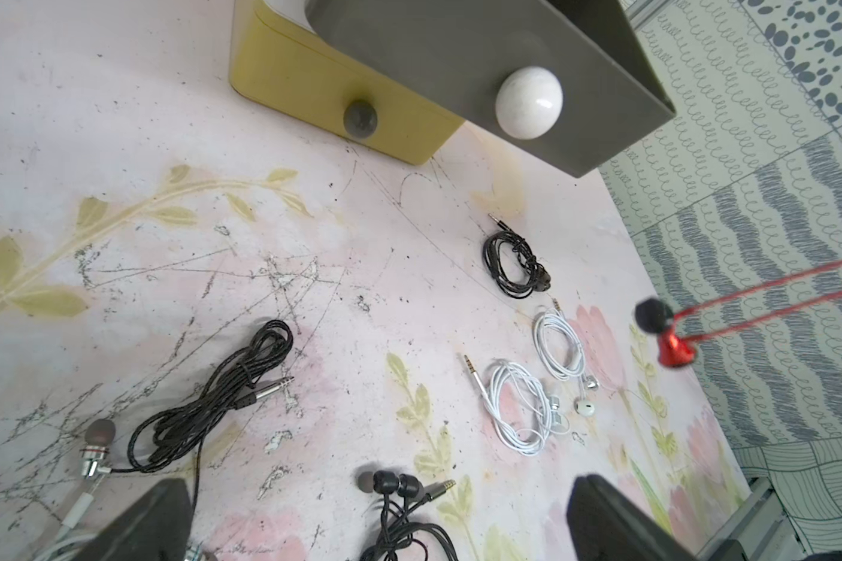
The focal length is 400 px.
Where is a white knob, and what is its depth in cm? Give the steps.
Position in the image: (529, 100)
Edge pixels: (496, 102), (562, 102)
Size in the image = 562 − 496 = 66 px
Physical size ≈ 2.8 cm
Distance from the camera = focal length × physical size ÷ size in the image = 400 × 2.8 ÷ 66 = 17.0 cm
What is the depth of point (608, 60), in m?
0.184
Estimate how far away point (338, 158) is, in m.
0.359
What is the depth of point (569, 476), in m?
0.361
